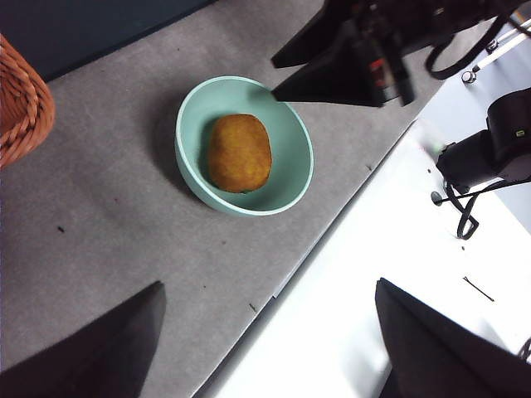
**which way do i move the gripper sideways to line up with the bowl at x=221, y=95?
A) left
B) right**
A

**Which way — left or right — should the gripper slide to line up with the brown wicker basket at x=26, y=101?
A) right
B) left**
B

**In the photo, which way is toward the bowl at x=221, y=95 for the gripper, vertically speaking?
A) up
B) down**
A

